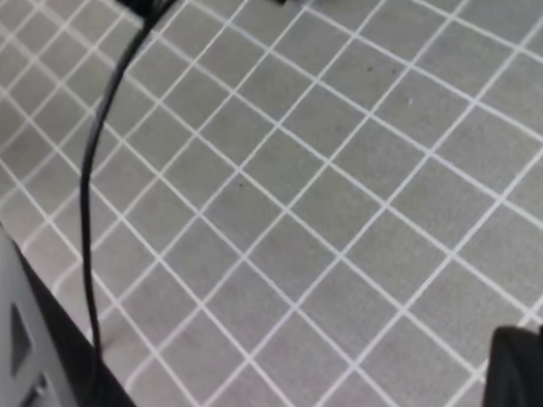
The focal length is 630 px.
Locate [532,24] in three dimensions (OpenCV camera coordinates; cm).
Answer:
(15.8, -10.9, 38.3)

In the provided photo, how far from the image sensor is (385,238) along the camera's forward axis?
1.216ft

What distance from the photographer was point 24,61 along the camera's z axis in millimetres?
504

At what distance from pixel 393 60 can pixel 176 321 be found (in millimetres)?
216

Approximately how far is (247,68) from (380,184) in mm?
130

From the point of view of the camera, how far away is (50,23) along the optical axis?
1.672 ft

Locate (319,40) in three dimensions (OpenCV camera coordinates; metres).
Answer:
(0.033, -0.111, 0.432)

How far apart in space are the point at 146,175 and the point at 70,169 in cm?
6.2

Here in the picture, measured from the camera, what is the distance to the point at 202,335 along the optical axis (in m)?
0.379

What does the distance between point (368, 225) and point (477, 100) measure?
0.327 feet

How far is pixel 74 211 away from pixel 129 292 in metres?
0.078

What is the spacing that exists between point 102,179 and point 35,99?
9.9 centimetres

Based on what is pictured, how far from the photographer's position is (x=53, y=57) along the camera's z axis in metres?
0.495

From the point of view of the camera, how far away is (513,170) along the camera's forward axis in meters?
0.358

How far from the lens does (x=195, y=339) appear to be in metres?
0.379

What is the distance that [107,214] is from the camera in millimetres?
428

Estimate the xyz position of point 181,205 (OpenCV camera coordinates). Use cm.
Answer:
(-5.9, 0.1, 41.4)

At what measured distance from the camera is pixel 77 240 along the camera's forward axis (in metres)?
0.429
